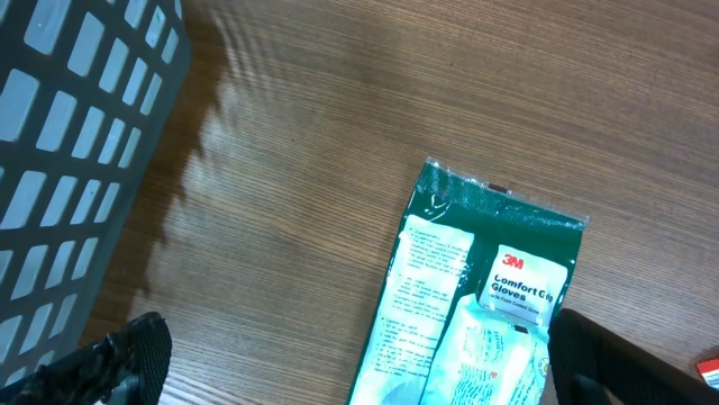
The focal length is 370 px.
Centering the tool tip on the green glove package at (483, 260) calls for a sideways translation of 9.2 centimetres to the right.
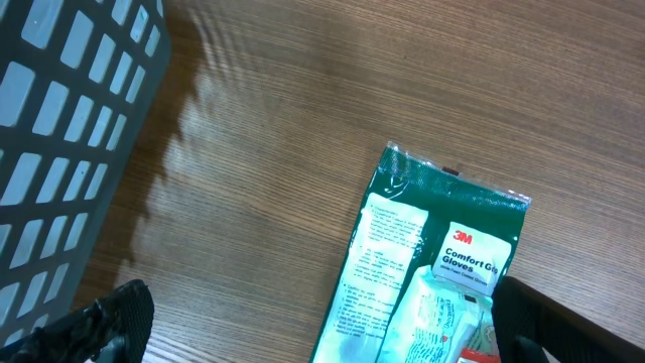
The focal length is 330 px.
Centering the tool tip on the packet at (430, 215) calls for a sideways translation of 9.0 centimetres to the right.
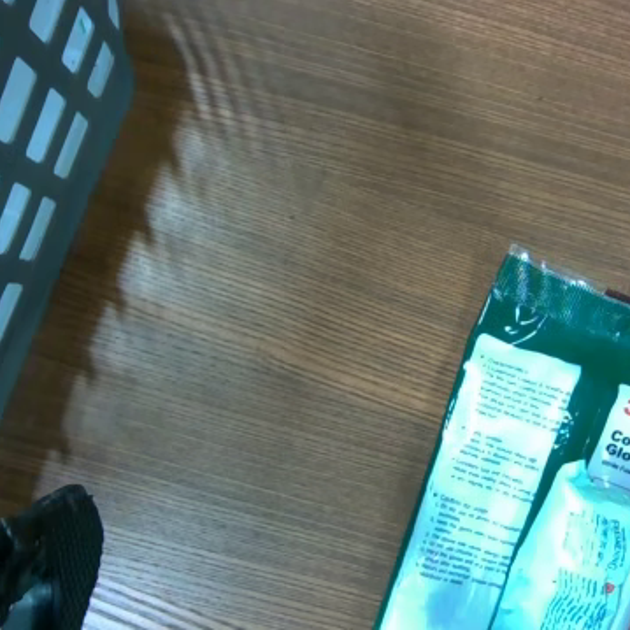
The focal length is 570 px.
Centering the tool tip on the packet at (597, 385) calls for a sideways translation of 9.6 centimetres to the right.
